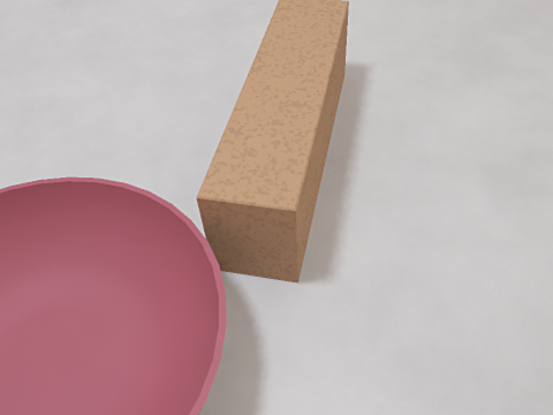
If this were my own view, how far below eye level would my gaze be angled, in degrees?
About 49 degrees.
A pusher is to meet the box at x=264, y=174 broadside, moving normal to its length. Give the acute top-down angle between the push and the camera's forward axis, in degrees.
About 78 degrees.
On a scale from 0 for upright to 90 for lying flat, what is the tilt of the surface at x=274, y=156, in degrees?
About 90 degrees.
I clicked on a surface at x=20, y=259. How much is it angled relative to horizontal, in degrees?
About 38 degrees.
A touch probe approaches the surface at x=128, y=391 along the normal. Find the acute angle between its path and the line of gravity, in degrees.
About 4 degrees.
